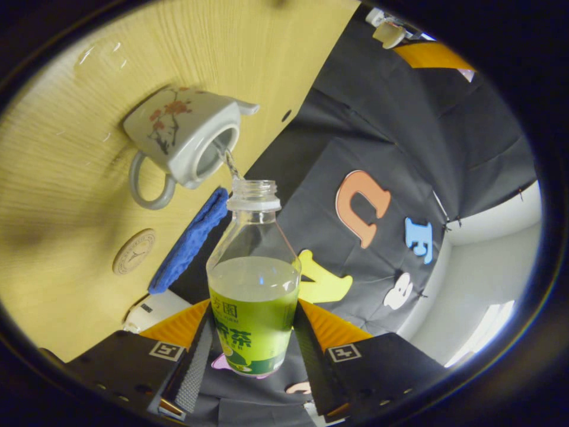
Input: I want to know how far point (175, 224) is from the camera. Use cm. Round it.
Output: 39 centimetres
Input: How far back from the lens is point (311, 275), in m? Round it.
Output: 0.70 metres
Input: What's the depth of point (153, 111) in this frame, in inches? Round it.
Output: 4 inches
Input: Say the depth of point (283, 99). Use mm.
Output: 454 millimetres
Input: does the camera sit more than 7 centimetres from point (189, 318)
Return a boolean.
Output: true
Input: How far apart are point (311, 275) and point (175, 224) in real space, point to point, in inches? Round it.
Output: 21 inches
